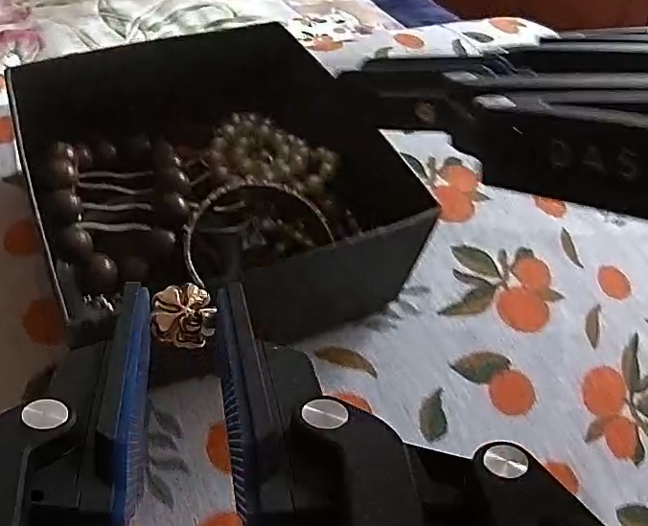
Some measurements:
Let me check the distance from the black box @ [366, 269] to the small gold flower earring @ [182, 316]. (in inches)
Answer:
approx. 3.4 inches
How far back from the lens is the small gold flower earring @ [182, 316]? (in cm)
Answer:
approx. 12.9 centimetres
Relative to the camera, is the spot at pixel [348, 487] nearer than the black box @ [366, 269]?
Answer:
yes
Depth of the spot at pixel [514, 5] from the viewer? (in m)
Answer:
approx. 1.405 metres
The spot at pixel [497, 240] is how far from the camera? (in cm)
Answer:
approx. 27.8 centimetres
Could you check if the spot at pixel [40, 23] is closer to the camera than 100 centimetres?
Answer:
yes
